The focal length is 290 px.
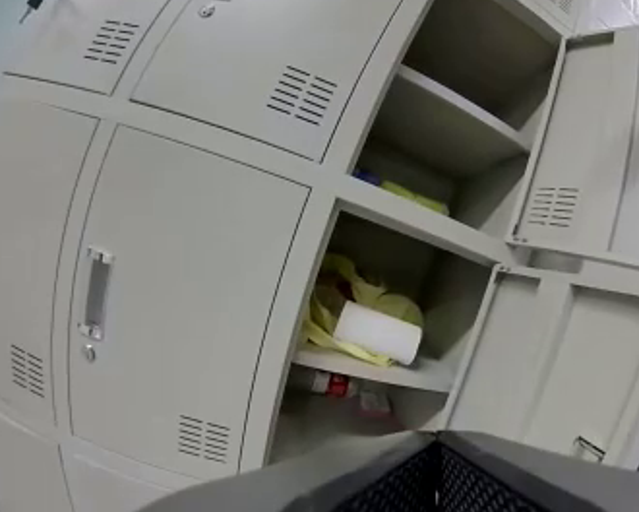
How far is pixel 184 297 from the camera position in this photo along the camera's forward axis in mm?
360

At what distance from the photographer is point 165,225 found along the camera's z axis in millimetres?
357

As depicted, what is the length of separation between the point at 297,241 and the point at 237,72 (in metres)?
0.221

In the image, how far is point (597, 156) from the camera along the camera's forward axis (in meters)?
0.263

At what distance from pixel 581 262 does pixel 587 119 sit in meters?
0.224

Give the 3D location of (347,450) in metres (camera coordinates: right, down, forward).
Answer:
(0.005, 0.065, 0.088)

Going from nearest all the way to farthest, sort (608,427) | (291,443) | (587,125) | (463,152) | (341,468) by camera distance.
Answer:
(341,468), (608,427), (587,125), (291,443), (463,152)

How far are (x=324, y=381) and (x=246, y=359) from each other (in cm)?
41.1

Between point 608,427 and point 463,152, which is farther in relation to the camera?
point 463,152

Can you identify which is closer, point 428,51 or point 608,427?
point 608,427

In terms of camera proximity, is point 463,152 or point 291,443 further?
point 463,152

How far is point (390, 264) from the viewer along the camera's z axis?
746 mm

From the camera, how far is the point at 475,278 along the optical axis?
0.508 m

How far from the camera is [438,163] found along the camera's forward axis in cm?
68.9

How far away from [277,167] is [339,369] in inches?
11.29

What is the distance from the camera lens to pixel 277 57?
1.145ft

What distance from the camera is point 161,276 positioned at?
359mm

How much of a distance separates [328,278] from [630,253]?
55.9cm

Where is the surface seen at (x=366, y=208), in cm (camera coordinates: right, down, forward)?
(5.6, -5.9, 35.8)

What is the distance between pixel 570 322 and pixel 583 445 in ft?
0.475

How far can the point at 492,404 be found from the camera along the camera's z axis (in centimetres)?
31.6

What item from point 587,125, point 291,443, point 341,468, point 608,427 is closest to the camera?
point 341,468

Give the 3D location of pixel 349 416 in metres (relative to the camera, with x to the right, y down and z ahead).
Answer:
(0.051, 0.374, 0.639)
